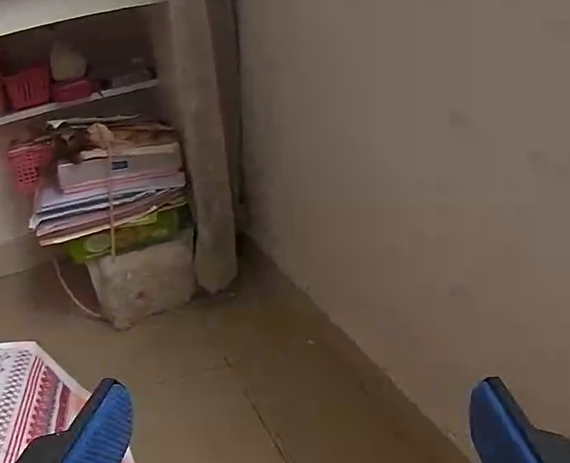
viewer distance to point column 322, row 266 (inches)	33.1
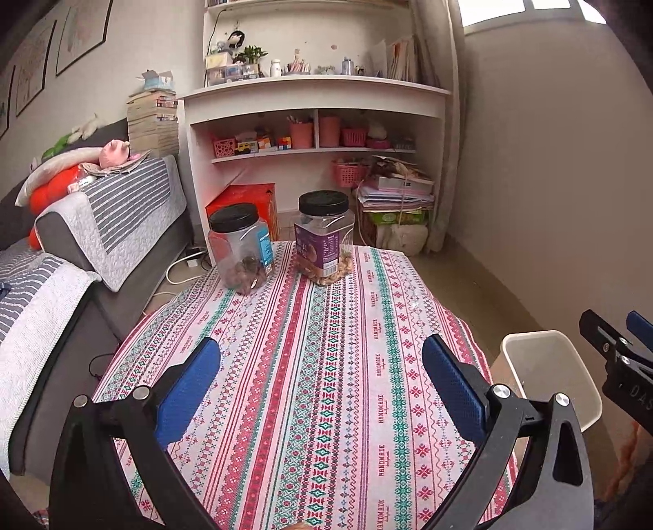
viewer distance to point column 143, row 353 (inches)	13.5
